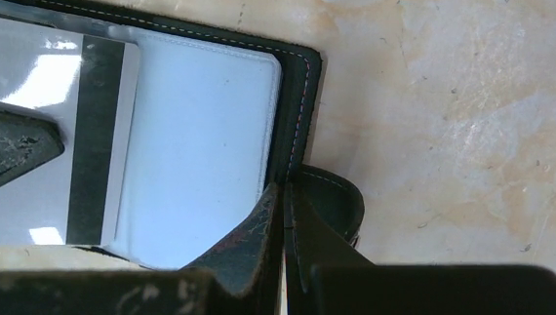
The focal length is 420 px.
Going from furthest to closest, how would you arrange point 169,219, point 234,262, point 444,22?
point 169,219
point 444,22
point 234,262

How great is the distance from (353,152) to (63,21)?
109 mm

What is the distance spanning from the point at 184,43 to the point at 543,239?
0.140 m

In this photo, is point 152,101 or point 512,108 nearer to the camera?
point 512,108

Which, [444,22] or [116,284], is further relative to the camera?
[444,22]

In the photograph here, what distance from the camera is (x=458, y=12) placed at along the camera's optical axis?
0.121m

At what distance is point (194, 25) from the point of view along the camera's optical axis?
0.457 feet

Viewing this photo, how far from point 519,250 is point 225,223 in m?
0.106

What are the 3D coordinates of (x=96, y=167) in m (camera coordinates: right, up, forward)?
(-0.067, -0.003, 0.159)

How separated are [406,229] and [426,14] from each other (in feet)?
0.249

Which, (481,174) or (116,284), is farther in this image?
(481,174)

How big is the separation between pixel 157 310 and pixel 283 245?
2.51 inches

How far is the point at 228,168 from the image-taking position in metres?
0.153

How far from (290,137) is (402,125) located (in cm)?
3.8

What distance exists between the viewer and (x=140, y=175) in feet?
0.530

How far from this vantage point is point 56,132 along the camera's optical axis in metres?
0.150

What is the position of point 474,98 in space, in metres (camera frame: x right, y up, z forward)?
(0.062, 0.019, 0.130)

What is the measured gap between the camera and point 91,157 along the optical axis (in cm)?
15.7

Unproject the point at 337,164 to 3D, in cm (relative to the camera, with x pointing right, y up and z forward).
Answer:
(2.1, -0.2, 14.9)

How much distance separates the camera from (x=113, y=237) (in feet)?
0.575

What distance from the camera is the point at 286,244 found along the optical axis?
0.307ft

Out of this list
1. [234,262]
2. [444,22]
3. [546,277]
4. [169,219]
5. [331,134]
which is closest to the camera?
[546,277]

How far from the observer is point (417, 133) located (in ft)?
0.454
